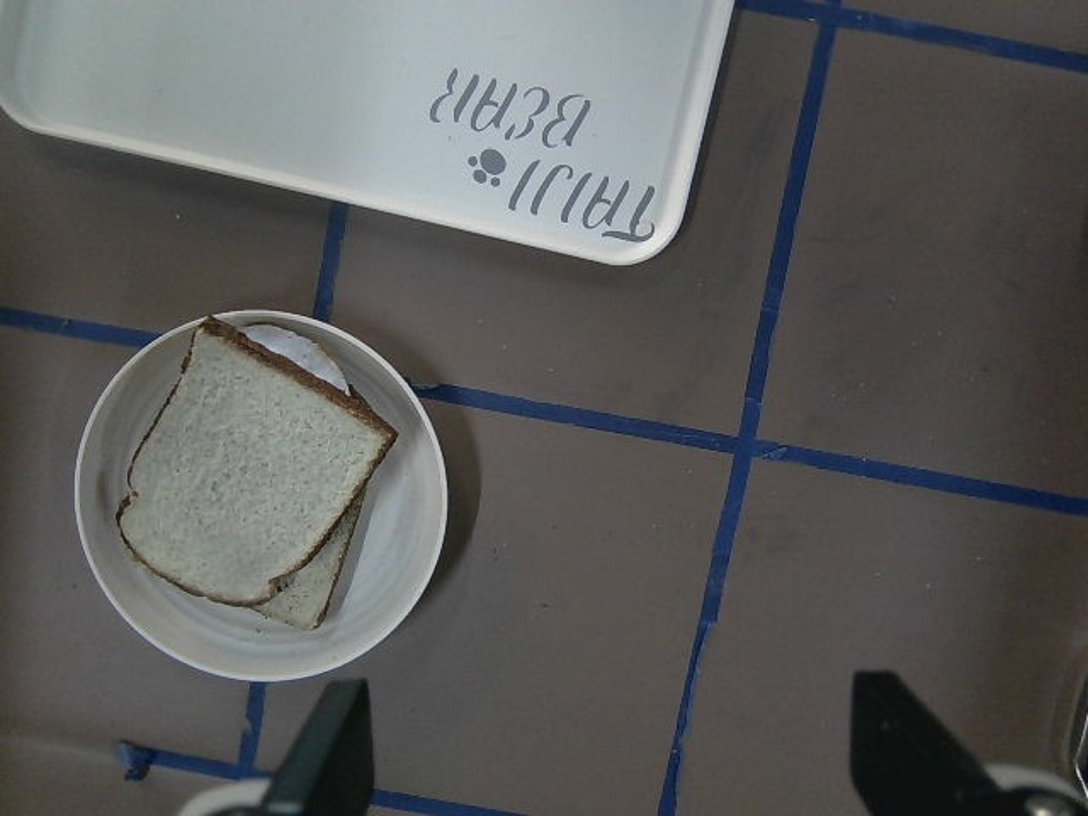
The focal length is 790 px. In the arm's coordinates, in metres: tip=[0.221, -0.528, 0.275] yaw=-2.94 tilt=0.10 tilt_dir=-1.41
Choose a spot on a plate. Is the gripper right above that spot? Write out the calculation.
Plate: pixel (228, 641)
Where the gripper would land: (569, 507)
Gap right in the image ≈ -0.191 m
Gap up in the image ≈ -0.068 m
Image right, in the arm's axes = (cos(yaw), sin(yaw)) = (cos(-2.94), sin(-2.94)) = (-0.980, -0.200)
Image up, in the arm's axes = (-sin(yaw), cos(yaw)) = (0.200, -0.980)
Move = gap right × image right + gap up × image up = -0.191 × (-0.980, -0.200) + (-0.068) × (0.200, -0.980) = (0.174, 0.105) m
New position = tip + move = (0.221, -0.528) + (0.174, 0.105) = (0.395, -0.423) m
Length of the move = √(0.174² + 0.105²) = 0.203 m
Lined up (within 0.02 m)? 0.203 ≥ 0.02, so no
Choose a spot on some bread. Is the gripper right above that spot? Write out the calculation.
Bread: pixel (255, 459)
Where the gripper would land: (569, 507)
Gap right in the image ≈ -0.159 m
Gap up in the image ≈ 0.034 m
Image right, in the arm's axes = (cos(yaw), sin(yaw)) = (cos(-2.94), sin(-2.94)) = (-0.980, -0.200)
Image up, in the arm's axes = (-sin(yaw), cos(yaw)) = (0.200, -0.980)
Move = gap right × image right + gap up × image up = -0.159 × (-0.980, -0.200) + 0.034 × (0.200, -0.980) = (0.163, -0.002) m
New position = tip + move = (0.221, -0.528) + (0.163, -0.002) = (0.384, -0.530) m
Length of the move = √(0.163² + (-0.002)²) = 0.163 m
Lined up (within 0.02 m)? 0.163 ≥ 0.02, so no
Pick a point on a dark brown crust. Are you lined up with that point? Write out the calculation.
Dark brown crust: pixel (357, 407)
Where the gripper would land: (569, 507)
Gap right in the image ≈ -0.106 m
Gap up in the image ≈ 0.059 m
Image right, in the arm's axes = (cos(yaw), sin(yaw)) = (cos(-2.94), sin(-2.94)) = (-0.980, -0.200)
Image up, in the arm's axes = (-sin(yaw), cos(yaw)) = (0.200, -0.980)
Move = gap right × image right + gap up × image up = -0.106 × (-0.980, -0.200) + 0.059 × (0.200, -0.980) = (0.116, -0.037) m
New position = tip + move = (0.221, -0.528) + (0.116, -0.037) = (0.337, -0.565) m
Length of the move = √(0.116² + (-0.037)²) = 0.122 m
Lined up (within 0.02 m)? 0.122 ≥ 0.02, so no
